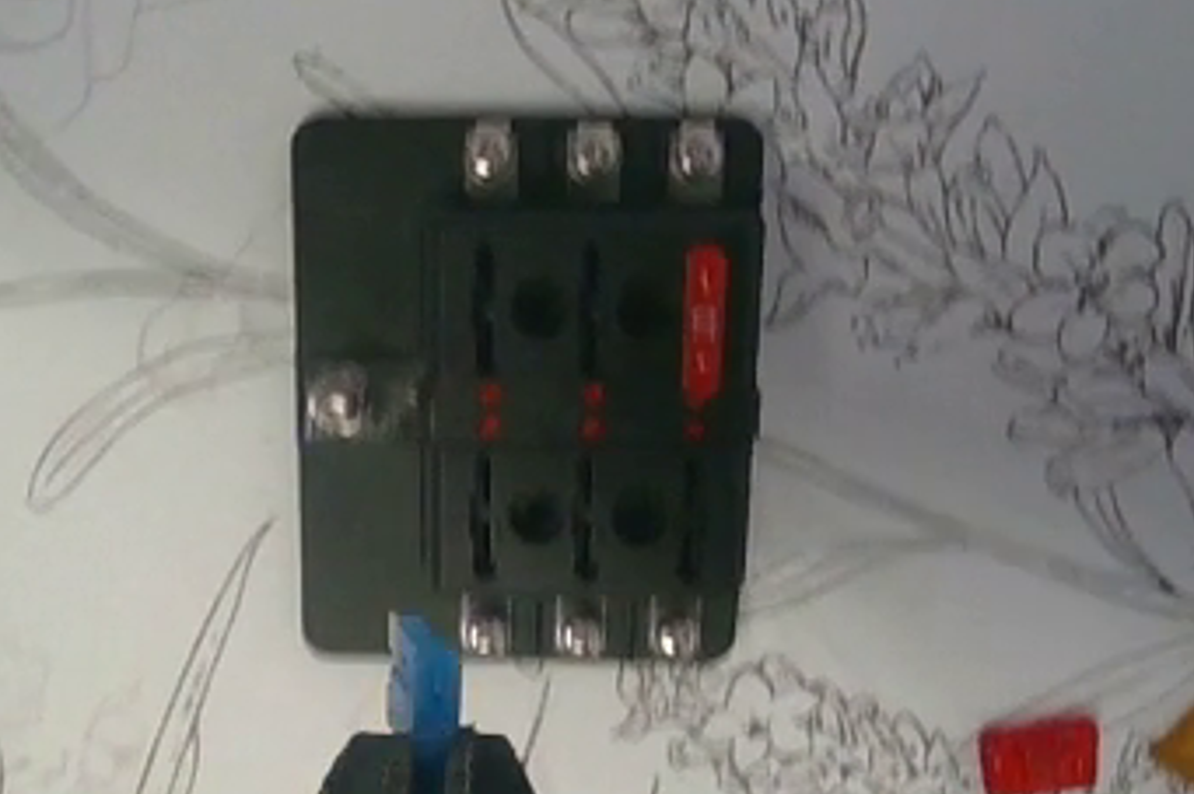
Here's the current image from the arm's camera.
Operator: the fuse box how wide
A rough figure will do. Reply in plain English.
Robot: The true width of the fuse box is 71 mm.
Operator: Which of the small blue fuse at (425,697) and the loose red fuse at (1038,757) is the camera farther from? Reply in plain English.
Robot: Of the small blue fuse at (425,697) and the loose red fuse at (1038,757), the one with the larger depth is the loose red fuse.
Operator: Compute the norm of the vector from the loose red fuse at (1038,757) to the fuse box at (533,390). A rough figure will do. Reply in plain English.
Robot: Measured in 3D, the distance from the loose red fuse at (1038,757) to the fuse box is 106 mm.
Operator: Tell me the distance from the camera to the fuse box. A rough figure will do. Reply in plain English.
Robot: The fuse box appears at a camera distance of 198 mm.
